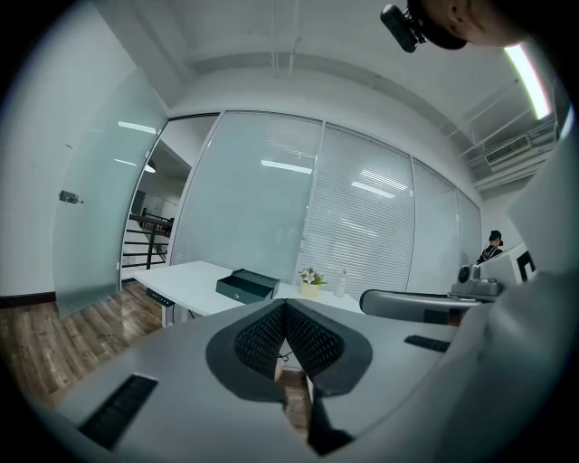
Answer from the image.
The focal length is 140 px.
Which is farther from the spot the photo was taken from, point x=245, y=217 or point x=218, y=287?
point x=245, y=217
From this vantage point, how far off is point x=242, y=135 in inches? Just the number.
46.8
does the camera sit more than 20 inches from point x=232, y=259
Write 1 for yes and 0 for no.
1
